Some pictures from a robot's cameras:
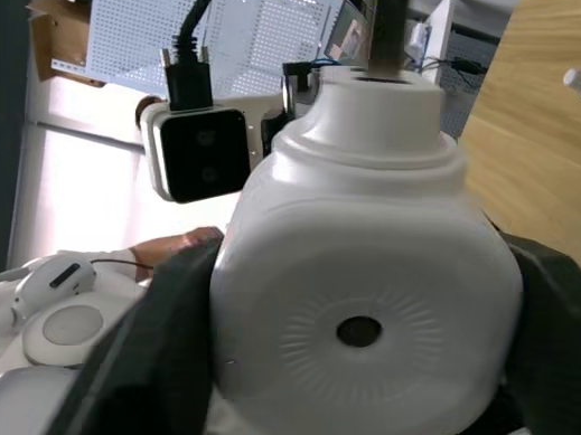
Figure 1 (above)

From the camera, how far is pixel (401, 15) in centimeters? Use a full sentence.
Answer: The distance between the camera and pixel (401, 15) comes out to 7.7 centimeters.
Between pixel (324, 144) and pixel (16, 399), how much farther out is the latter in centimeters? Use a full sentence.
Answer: Along the optical axis, pixel (16, 399) is offset behind pixel (324, 144) by 15.7 centimeters.
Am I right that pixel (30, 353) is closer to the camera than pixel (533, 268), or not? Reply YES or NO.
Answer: NO
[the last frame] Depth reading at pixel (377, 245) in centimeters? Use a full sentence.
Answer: From where the picture was taken, pixel (377, 245) is about 7.0 centimeters away.
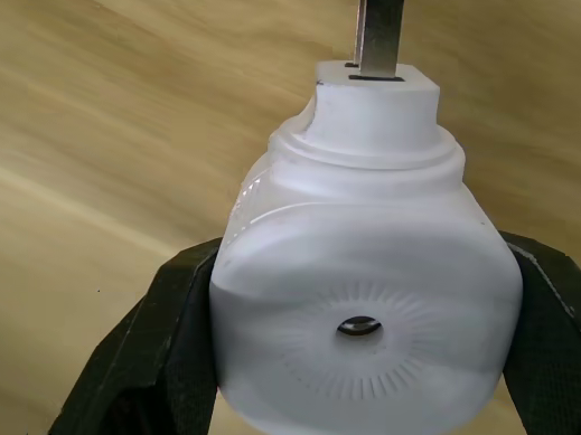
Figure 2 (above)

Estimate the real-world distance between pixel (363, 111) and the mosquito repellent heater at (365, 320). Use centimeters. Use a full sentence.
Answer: The estimated distance from the mosquito repellent heater at (365, 320) to pixel (363, 111) is 3.7 centimeters.
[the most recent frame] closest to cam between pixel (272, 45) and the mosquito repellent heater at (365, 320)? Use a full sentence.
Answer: Of pixel (272, 45) and the mosquito repellent heater at (365, 320), the camera is closer to the mosquito repellent heater at (365, 320).
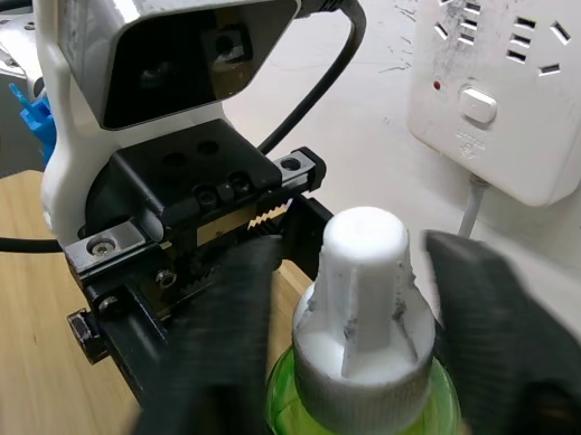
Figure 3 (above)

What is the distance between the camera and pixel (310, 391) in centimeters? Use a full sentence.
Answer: The distance between the lens and pixel (310, 391) is 8.4 centimeters.
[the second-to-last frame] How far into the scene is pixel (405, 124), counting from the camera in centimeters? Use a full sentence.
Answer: In camera coordinates, pixel (405, 124) has a depth of 7.1 centimeters.
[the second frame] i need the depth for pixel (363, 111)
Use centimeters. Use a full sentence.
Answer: Judging by eye, pixel (363, 111) is 6.9 centimeters from the camera.
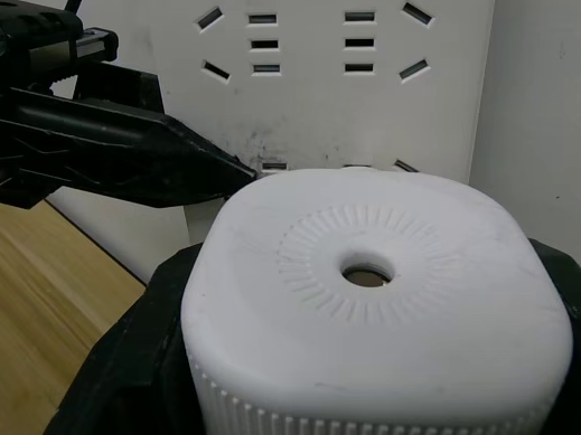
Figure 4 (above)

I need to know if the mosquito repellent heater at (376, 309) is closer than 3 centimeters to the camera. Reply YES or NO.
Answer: NO
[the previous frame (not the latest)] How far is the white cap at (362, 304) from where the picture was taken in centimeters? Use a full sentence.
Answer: The distance from the camera to the white cap at (362, 304) is 7.3 centimeters.
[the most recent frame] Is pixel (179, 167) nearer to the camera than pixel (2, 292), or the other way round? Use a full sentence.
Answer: Comparing how far pixel (2, 292) and pixel (179, 167) are from the camera, the nearer is pixel (179, 167).
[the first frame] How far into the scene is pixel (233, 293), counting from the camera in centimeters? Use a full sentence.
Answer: The depth of pixel (233, 293) is 7.4 centimeters.
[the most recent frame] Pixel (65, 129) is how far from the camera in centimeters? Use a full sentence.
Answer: The camera is separated from pixel (65, 129) by 11.9 centimeters.
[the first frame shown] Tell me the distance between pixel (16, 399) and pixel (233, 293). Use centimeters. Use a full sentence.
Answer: The straight-line distance between pixel (16, 399) and pixel (233, 293) is 22.2 centimeters.
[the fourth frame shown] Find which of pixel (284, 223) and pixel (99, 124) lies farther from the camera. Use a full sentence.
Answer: Between pixel (284, 223) and pixel (99, 124), the more distant from the lens is pixel (99, 124).
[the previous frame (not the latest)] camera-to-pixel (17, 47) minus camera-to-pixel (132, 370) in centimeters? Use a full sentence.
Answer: Relative to pixel (132, 370), pixel (17, 47) is further back by 8.2 centimeters.
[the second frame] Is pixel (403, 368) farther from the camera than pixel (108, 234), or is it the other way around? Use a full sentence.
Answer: Of the two, pixel (403, 368) and pixel (108, 234), the farther is pixel (108, 234).
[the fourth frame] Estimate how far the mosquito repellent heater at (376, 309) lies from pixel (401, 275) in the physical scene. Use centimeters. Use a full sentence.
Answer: Measured in 3D, the distance from pixel (401, 275) to the mosquito repellent heater at (376, 309) is 0.8 centimeters.
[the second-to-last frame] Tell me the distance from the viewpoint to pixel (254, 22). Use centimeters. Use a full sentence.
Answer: Pixel (254, 22) has a depth from the camera of 9.8 centimeters.
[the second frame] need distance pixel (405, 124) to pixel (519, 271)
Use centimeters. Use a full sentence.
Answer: The Euclidean distance from pixel (405, 124) to pixel (519, 271) measures 3.3 centimeters.
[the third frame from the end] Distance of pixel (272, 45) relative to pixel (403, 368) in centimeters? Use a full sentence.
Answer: The direct distance between pixel (403, 368) and pixel (272, 45) works out to 9.1 centimeters.
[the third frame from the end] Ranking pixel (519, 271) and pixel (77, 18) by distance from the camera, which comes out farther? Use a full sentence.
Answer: Depth comparison of pixel (519, 271) and pixel (77, 18): the farther is pixel (77, 18).
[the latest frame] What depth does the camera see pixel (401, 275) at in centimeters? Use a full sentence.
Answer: The camera sees pixel (401, 275) at a depth of 6.9 centimeters.
